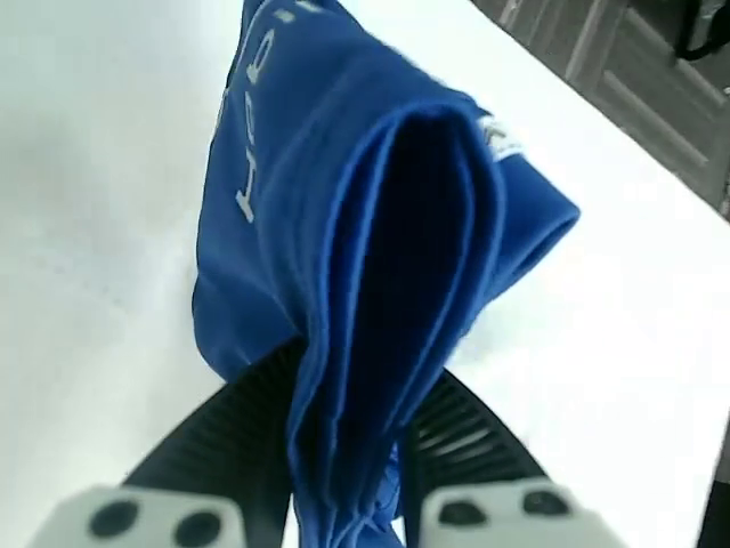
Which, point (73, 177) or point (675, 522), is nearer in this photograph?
point (73, 177)

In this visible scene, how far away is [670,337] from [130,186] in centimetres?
43.6

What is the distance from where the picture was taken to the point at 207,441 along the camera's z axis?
0.091m

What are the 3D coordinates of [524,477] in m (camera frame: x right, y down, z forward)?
(0.024, 0.033, 0.083)

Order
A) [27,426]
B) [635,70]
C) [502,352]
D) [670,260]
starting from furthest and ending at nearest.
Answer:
[635,70] > [670,260] > [502,352] > [27,426]

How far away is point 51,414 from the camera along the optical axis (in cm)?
26.6

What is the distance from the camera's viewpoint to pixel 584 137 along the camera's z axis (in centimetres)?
42.9

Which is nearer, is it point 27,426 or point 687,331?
point 27,426

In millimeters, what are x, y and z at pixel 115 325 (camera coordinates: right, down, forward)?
(-143, 28, 281)

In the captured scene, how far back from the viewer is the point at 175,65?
1.000ft

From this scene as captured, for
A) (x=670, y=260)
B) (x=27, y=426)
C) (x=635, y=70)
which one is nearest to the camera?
(x=27, y=426)

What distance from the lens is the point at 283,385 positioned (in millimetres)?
109

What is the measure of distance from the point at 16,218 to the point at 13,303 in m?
0.044

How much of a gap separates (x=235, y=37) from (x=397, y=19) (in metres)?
0.118

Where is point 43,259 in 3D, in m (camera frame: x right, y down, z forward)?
(-0.175, -0.008, 0.271)

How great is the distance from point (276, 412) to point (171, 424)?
0.712ft

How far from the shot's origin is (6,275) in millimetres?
264

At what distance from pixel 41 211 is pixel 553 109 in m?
0.366

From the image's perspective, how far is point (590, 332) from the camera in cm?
41.4

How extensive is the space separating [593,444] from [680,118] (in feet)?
5.434

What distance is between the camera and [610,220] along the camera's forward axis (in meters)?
0.433

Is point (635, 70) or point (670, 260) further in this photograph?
point (635, 70)

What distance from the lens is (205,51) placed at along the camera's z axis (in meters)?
0.312
